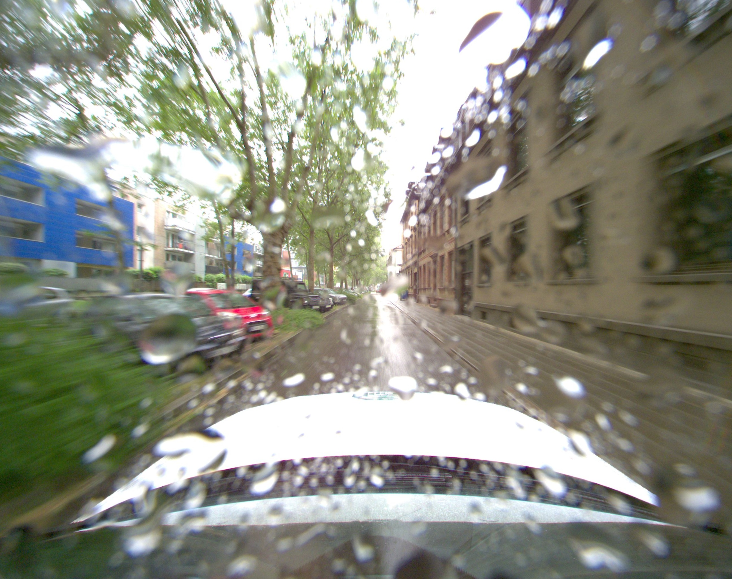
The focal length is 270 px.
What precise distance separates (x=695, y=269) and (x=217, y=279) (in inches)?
1797

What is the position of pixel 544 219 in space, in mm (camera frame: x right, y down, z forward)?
(4519, -1744, 7125)

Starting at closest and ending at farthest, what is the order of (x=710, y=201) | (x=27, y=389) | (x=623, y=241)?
(x=27, y=389) → (x=710, y=201) → (x=623, y=241)

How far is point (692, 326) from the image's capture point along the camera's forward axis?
3.81 metres

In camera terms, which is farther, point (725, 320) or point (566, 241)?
point (566, 241)

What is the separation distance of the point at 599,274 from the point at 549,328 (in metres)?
1.99

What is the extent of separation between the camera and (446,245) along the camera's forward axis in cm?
1689

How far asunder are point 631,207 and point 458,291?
9.97 metres

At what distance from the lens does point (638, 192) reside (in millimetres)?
4587

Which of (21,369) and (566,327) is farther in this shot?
(566,327)

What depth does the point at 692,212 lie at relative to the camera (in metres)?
4.13

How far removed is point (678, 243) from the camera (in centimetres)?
415

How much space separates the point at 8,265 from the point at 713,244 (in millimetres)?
34592

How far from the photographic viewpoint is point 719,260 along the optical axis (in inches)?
146

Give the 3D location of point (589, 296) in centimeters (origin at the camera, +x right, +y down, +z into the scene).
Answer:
(448, 18, 561)

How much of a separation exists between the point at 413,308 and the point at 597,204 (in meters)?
15.1

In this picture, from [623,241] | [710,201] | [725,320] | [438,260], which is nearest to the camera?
[725,320]

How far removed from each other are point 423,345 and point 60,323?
6.66 metres

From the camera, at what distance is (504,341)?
7.57 metres

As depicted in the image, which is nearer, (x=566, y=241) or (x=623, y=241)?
(x=623, y=241)

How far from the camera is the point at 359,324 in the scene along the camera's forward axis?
38.8ft

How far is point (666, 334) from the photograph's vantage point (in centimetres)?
402

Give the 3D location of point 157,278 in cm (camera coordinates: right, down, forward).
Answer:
(-2258, -94, 2893)
